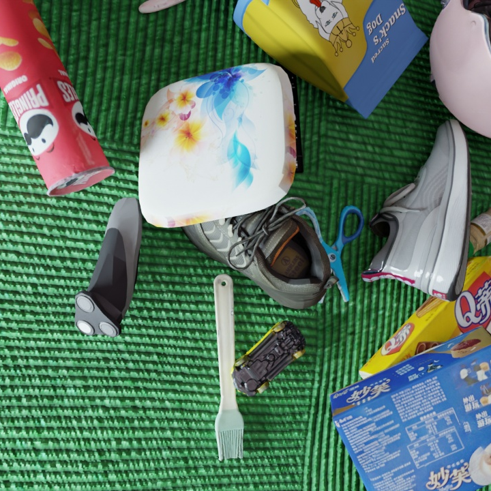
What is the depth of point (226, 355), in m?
0.735
